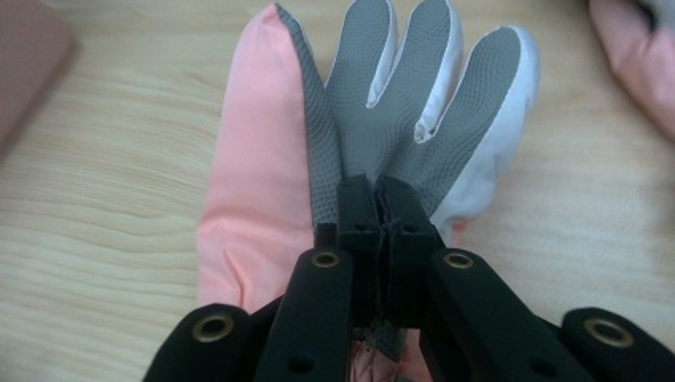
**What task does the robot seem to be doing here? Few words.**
Gripping or handling a glove

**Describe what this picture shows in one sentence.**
A black two-jaw gripper is at a pink, white and grey glove lying on a light wood-grain surface, with blurry pink items at the edges of the view.

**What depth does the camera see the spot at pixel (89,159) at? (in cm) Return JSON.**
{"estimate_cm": 20.6}

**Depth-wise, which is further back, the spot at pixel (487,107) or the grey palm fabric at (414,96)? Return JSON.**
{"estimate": "grey palm fabric at (414,96)"}

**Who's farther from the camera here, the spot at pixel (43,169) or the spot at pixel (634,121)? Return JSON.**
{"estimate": "spot at pixel (43,169)"}

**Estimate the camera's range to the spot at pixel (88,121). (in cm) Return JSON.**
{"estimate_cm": 22.1}

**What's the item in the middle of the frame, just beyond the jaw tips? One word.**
Glove

